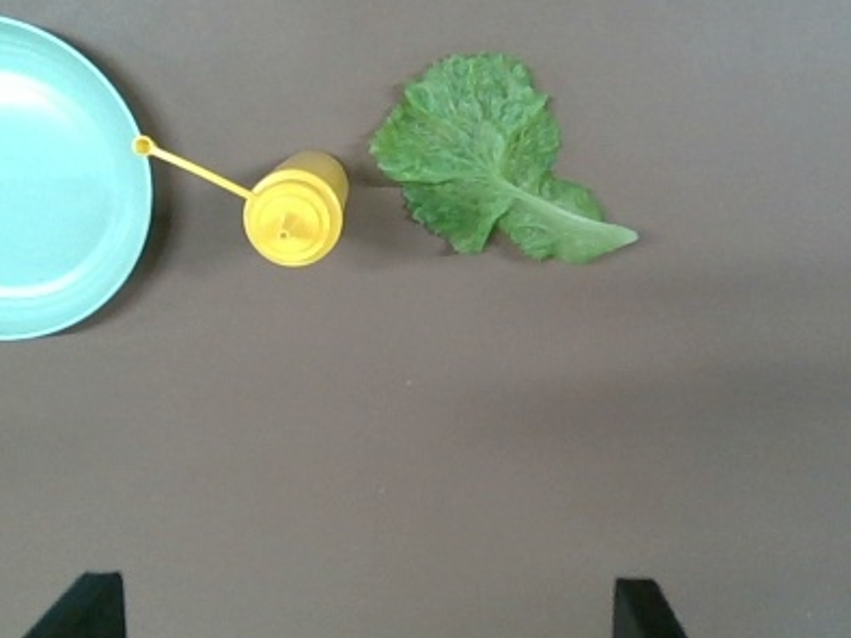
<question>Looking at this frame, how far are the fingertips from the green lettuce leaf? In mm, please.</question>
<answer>393 millimetres</answer>
